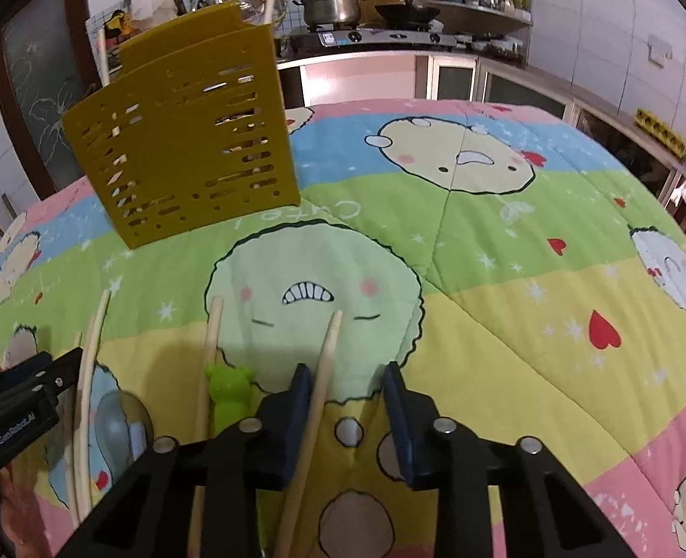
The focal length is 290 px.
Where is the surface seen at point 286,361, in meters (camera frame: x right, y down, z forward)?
(-0.026, 0.037, 0.128)

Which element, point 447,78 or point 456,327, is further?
point 447,78

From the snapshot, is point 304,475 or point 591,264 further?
point 591,264

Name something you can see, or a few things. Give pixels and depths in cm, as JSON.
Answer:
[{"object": "stove counter", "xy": [383, 43], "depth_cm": 91.7}, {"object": "green-handled spoon", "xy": [228, 391], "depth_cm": 11.0}]

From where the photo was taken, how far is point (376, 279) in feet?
0.504

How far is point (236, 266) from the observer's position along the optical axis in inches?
6.49

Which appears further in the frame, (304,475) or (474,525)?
(304,475)

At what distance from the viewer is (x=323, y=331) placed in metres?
0.136

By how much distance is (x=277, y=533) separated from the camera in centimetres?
7.9

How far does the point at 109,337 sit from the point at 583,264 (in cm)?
30.7

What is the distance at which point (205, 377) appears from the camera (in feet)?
0.402

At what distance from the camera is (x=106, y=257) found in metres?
0.189

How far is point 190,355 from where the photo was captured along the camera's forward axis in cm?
13.1

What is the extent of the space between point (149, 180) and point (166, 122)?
4.4 cm

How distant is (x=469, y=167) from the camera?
21.5 centimetres

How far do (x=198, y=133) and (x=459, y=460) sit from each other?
0.204 metres

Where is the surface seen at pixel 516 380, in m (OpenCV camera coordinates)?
(0.079, 0.045, 0.111)

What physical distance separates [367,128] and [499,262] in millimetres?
197
